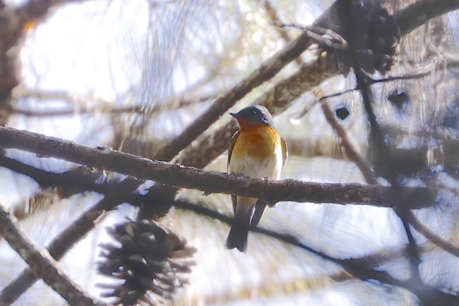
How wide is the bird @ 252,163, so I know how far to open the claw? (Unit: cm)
4.5 centimeters

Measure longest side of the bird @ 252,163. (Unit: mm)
120 millimeters

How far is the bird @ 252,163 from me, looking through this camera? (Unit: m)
0.527 meters

